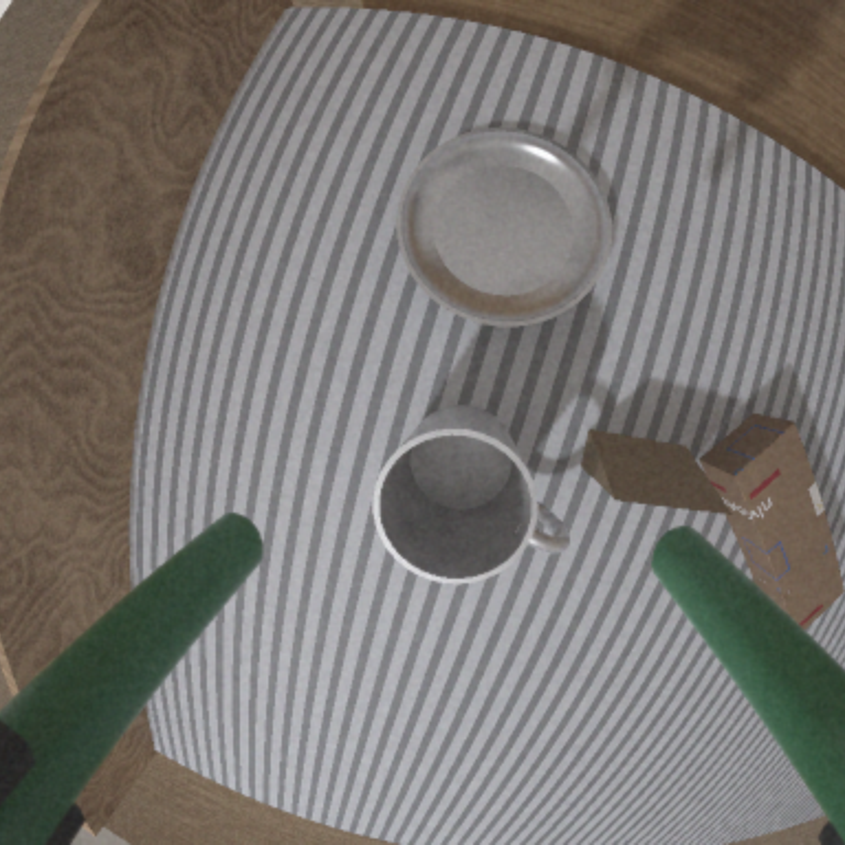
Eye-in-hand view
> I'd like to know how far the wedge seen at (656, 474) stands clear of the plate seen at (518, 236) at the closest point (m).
0.09m
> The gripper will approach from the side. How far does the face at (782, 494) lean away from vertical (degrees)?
90 degrees
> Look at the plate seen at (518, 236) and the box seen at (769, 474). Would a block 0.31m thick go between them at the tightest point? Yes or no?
no
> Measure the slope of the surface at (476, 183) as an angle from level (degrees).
1 degree
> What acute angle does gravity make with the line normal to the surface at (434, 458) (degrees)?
0 degrees
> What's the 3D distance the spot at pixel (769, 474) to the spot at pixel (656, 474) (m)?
0.09m
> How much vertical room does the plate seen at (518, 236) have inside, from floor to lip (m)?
0.02m
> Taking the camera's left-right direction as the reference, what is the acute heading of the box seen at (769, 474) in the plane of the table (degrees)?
54 degrees
